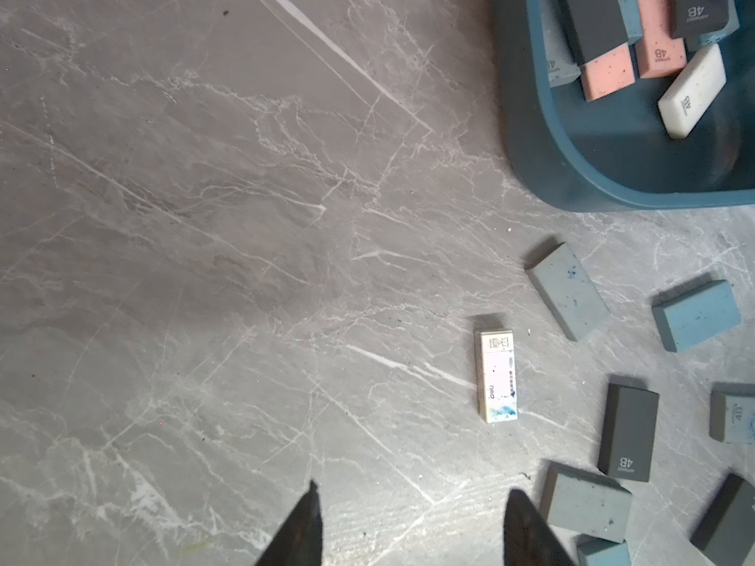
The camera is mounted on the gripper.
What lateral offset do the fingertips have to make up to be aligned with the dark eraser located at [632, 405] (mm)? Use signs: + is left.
-116
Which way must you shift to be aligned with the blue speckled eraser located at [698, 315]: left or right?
right
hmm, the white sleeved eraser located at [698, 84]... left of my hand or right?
right
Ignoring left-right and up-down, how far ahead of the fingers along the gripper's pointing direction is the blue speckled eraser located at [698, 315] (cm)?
13.4
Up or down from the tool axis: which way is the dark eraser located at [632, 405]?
down
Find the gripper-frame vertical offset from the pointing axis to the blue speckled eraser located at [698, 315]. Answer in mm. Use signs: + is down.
32
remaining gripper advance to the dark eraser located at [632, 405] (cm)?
10.6
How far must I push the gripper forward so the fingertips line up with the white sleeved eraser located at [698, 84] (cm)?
18.4
